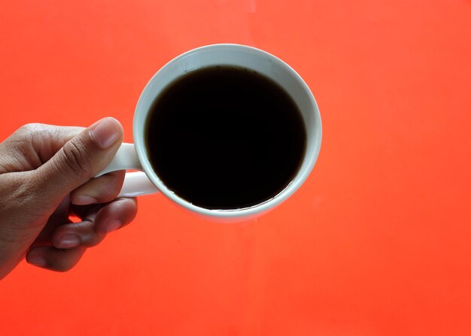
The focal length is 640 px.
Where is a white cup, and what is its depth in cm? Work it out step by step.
Position in the image: (202, 61)
Endpoints: (97, 175), (308, 88)
Size in pixels = sqrt((308 - 97)^2 + (175 - 88)^2) = 228 px
Real size ≈ 11.2 cm
Distance from the camera = focal length * real size / size in pixels = 640 * 11.2 / 228 = 31.4 cm
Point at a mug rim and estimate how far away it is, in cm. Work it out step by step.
Position in the image: (226, 212)
Endpoints: (134, 123), (317, 155)
Size in pixels = sqrt((317 - 134)^2 + (155 - 123)^2) = 186 px
Real size ≈ 8.6 cm
Distance from the camera = focal length * real size / size in pixels = 640 * 8.6 / 186 = 29.6 cm
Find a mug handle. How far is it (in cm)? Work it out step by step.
Position in the image: (130, 178)
Endpoints: (117, 150), (144, 194)
Size in pixels = sqrt((144 - 117)^2 + (194 - 150)^2) = 52 px
Real size ≈ 2.6 cm
Distance from the camera = focal length * real size / size in pixels = 640 * 2.6 / 52 = 32.0 cm
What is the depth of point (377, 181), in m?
0.407
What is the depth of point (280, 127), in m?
0.329
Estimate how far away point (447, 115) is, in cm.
42.4
